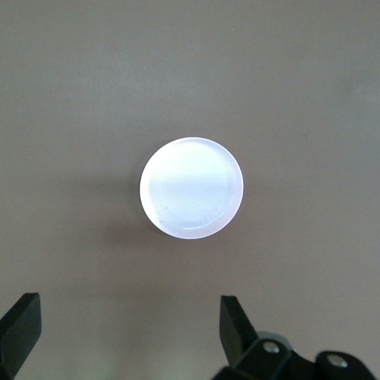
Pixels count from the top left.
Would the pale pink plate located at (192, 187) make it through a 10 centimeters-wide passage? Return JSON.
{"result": false}

